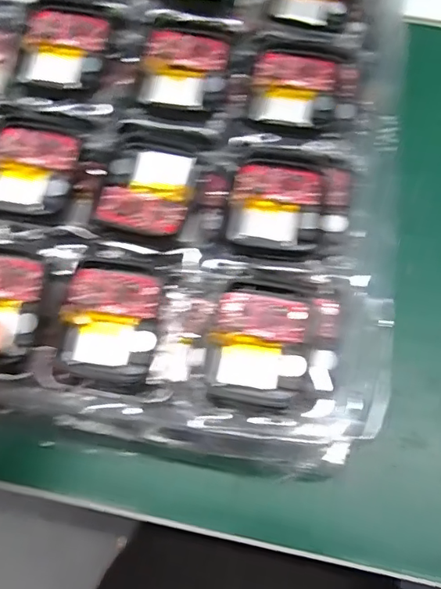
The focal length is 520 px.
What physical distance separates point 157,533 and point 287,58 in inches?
11.80

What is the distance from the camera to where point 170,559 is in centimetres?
34.5

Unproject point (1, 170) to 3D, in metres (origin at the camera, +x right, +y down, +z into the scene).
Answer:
(-0.087, -0.049, 0.208)

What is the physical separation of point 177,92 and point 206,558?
0.955 feet

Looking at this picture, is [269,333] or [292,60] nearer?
[269,333]

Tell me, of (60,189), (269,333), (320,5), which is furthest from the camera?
(320,5)

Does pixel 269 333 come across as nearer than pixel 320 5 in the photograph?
Yes

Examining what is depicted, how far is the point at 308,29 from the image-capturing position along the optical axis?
226mm

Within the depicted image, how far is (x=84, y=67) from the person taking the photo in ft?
0.716

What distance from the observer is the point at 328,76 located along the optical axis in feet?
0.712

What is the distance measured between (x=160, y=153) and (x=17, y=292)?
0.076m

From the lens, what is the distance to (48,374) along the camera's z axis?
0.187m

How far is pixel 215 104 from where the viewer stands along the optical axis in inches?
8.41

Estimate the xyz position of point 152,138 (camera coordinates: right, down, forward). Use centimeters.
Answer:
(-2.7, -6.3, 20.9)

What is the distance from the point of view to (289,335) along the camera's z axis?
18.2 centimetres

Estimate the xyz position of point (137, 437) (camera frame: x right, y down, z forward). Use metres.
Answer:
(-0.035, 0.060, 0.218)

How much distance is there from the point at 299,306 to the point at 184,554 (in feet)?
0.790

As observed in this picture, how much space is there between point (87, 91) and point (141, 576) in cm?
29.5

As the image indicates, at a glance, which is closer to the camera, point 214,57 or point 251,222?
point 251,222

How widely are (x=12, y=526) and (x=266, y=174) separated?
964 millimetres

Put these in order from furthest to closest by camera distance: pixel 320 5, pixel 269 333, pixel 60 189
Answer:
pixel 320 5
pixel 60 189
pixel 269 333

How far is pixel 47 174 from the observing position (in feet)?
0.683

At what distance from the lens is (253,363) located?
0.183m
